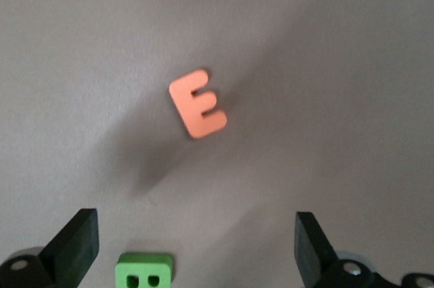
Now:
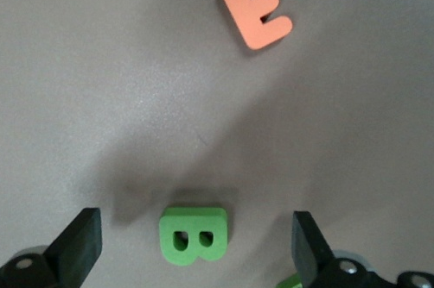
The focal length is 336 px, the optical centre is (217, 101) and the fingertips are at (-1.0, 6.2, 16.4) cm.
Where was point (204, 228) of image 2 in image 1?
[152, 272]
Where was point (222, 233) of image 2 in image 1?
[167, 277]
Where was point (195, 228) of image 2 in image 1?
[145, 273]
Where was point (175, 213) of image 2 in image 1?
[128, 261]
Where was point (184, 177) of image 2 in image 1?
[137, 231]
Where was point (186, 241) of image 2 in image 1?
[137, 283]
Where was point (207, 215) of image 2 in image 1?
[155, 262]
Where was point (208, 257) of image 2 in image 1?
out of view
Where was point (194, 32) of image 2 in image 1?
[148, 126]
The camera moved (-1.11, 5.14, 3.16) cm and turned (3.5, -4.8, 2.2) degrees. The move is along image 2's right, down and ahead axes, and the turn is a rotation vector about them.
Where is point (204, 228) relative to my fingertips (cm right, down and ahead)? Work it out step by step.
Same point in image 1: (152, 272)
Lens distortion: small
With the camera's turn undone = (152, 272) rotated by (-3.5, 4.8, -2.2) degrees = (186, 298)
Parallax in y = 298 - 228 = 70 px
Pixels from centre = 298 - 101 = 197 px
Depth = (focal length · move down - pixels from centre · move ahead) / parallax = (336 · 5.14 - 197 · 3.16) / 70 = (1727.04 - 622.52) / 70 = 1104.52 / 70 = 15.8 cm
Right of the camera = (x - centre x) · depth / focal length = (204 - 217) · 15.8 / 336 = -0.6 cm
Down from the camera = (y - centre y) · depth / focal length = (228 - 101) · 15.8 / 336 = 6.0 cm
Offset = (right, down, depth) - fingertips = (-0.6, 6.0, 15.8) - (-1.0, 6.2, 16.4) = (0.4, -0.2, -0.6) cm
Between the fingers? yes
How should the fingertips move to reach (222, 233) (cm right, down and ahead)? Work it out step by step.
Same point in image 1: (167, 277)
Lens distortion: small
With the camera's turn undone = (167, 277) rotated by (-3.5, 4.8, -2.2) degrees = (202, 304)
Parallax in y = 304 - 233 = 71 px
Pixels from centre = 304 - 101 = 203 px
Depth = (focal length · move down - pixels from centre · move ahead) / parallax = (336 · 5.14 - 203 · 3.16) / 71 = (1727.04 - 641.48) / 71 = 1085.56 / 71 = 15.3 cm
Right of the camera = (x - centre x) · depth / focal length = (222 - 217) · 15.3 / 336 = 0.2 cm
Down from the camera = (y - centre y) · depth / focal length = (233 - 101) · 15.3 / 336 = 6.0 cm
Offset = (right, down, depth) - fingertips = (0.2, 6.0, 15.3) - (-1.0, 6.2, 16.4) = (1.2, -0.2, -1.1) cm
Between the fingers? yes
